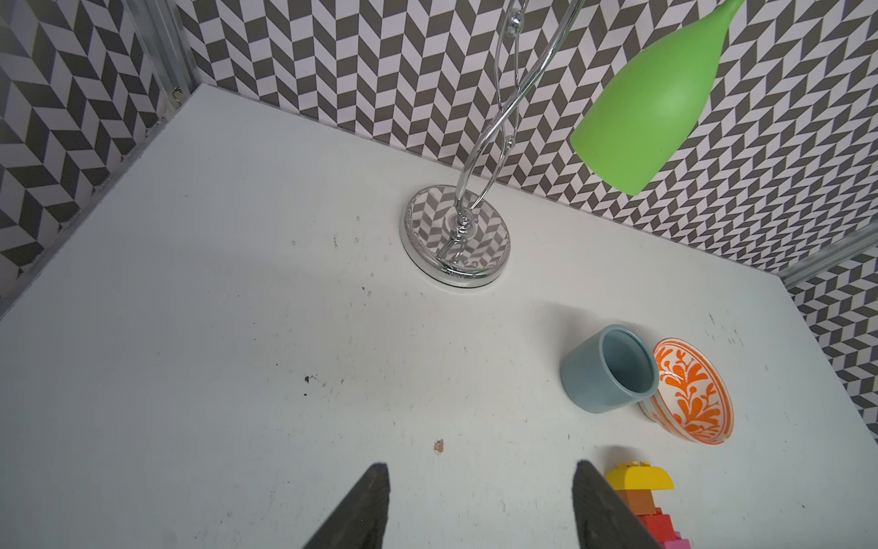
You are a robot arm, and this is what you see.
After a horizontal flip (left swapped with right), which half of the image would the blue-grey cup at (x=596, y=363) be in, right or left?
Answer:
Left.
Moving the orange-patterned bowl at (x=690, y=403) which way, left or right, would make it more off-centre in the picture?
Answer:
Right.
